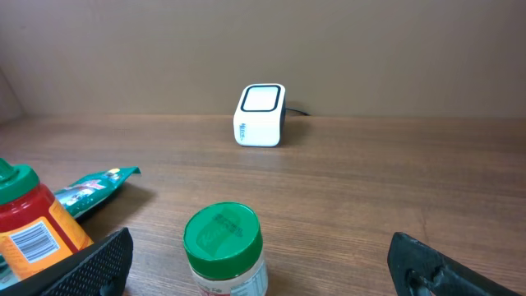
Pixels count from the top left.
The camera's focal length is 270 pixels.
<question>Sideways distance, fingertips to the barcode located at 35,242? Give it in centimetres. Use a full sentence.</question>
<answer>The lateral move that lines the hand up with the barcode located at 35,242 is 19.6 cm left.</answer>
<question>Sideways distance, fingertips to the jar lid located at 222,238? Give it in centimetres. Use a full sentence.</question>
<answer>The lateral move that lines the hand up with the jar lid located at 222,238 is 3.1 cm left.</answer>
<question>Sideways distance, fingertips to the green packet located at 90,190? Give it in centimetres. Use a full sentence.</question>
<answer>The lateral move that lines the hand up with the green packet located at 90,190 is 23.7 cm left.</answer>
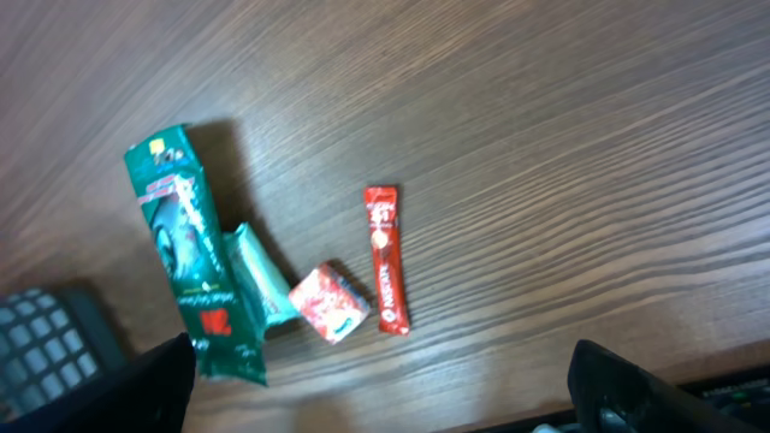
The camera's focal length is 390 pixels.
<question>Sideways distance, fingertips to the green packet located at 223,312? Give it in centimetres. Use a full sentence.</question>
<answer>The lateral move that lines the hand up with the green packet located at 223,312 is 17.7 cm left.</answer>
